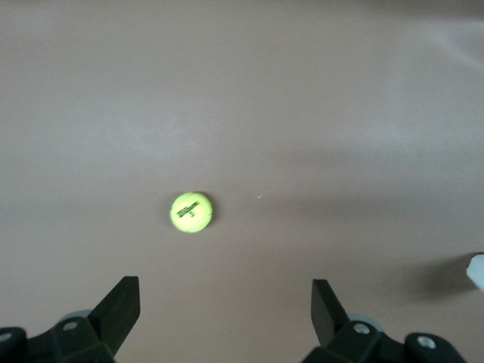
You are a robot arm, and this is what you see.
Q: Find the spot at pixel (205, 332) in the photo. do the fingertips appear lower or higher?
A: higher
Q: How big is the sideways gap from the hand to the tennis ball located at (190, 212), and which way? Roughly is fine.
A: left by 8 centimetres
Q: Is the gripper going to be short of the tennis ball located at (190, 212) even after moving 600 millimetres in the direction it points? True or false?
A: false
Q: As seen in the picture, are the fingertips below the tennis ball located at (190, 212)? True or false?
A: true
